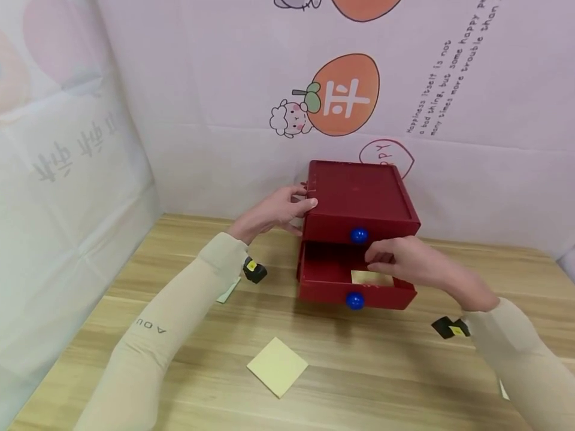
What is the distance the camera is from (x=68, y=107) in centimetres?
41.8

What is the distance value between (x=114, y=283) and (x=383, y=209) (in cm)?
58.6

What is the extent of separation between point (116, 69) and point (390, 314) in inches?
29.42

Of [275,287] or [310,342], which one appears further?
[275,287]

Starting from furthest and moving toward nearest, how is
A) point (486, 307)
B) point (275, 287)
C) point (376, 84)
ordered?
1. point (275, 287)
2. point (376, 84)
3. point (486, 307)

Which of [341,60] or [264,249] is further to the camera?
[264,249]

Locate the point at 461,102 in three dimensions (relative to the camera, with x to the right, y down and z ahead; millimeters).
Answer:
(299, -219, 522)

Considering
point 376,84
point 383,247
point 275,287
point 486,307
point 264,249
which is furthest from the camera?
point 264,249

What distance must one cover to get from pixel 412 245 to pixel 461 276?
7.0 centimetres

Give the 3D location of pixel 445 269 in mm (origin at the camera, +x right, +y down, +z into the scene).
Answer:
(201, 76, 384)

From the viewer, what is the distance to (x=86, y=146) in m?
0.468

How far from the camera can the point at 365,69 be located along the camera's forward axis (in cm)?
49.3

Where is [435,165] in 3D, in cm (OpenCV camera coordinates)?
(30.5, -11.5, 62.1)

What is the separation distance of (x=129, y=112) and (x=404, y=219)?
58.5 cm

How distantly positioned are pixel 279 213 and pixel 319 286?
0.523 feet

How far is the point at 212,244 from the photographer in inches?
15.78

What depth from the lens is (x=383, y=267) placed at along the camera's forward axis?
473 mm

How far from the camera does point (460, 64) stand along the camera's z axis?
47.8 cm

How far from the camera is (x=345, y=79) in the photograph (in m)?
0.507

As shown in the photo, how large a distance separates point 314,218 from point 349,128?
229mm

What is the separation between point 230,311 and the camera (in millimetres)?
566

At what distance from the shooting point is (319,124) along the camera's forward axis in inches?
22.49

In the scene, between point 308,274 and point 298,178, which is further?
point 298,178
